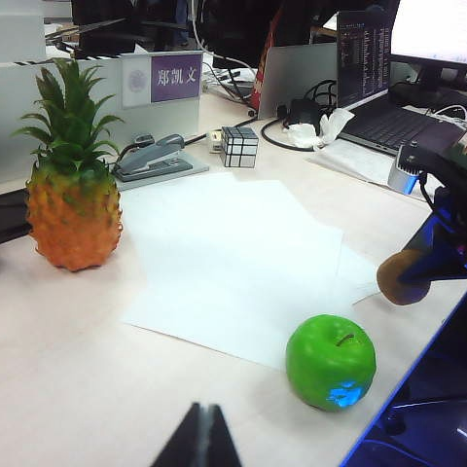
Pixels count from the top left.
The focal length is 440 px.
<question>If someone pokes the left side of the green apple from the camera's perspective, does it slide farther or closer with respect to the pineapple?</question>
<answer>farther</answer>
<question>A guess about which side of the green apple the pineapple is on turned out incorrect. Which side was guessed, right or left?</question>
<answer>right</answer>
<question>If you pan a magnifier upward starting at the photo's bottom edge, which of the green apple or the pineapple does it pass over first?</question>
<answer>the green apple</answer>
